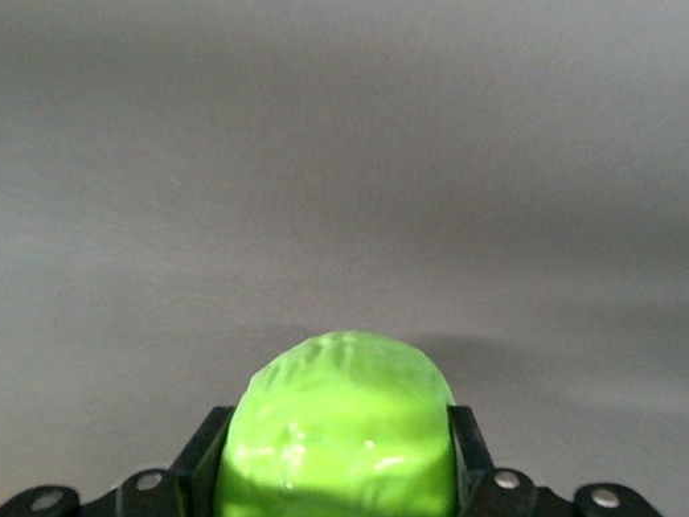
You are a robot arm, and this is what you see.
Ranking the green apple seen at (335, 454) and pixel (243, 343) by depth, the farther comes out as pixel (243, 343).
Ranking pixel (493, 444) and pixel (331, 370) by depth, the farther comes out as pixel (493, 444).
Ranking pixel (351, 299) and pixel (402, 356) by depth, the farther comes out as pixel (351, 299).
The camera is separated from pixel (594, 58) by 21.0 centimeters.
